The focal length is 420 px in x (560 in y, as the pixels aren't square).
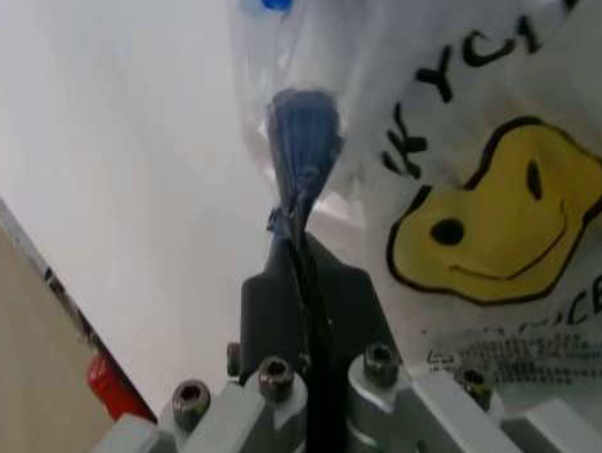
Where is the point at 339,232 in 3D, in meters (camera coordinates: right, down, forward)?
(0.028, 0.004, 0.320)

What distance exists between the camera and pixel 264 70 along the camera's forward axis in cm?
34.4

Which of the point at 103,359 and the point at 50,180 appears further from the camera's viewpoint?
the point at 103,359

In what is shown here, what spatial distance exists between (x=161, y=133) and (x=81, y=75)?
121 mm

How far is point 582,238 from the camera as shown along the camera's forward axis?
264 mm

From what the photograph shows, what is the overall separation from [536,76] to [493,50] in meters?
0.024

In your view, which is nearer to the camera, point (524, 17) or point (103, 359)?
point (524, 17)

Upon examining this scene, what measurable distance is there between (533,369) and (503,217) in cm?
10.0

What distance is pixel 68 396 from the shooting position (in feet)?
5.713

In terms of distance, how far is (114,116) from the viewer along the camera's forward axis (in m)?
0.473

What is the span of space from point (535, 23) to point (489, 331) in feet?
0.522

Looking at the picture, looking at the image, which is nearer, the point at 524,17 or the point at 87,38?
the point at 524,17

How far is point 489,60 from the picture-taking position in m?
0.250

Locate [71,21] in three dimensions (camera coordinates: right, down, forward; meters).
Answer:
(-0.250, -0.168, 0.438)

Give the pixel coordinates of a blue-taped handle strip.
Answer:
[303, 158]

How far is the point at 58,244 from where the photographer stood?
0.718 metres

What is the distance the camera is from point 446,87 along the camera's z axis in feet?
0.875

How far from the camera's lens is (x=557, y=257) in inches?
10.80
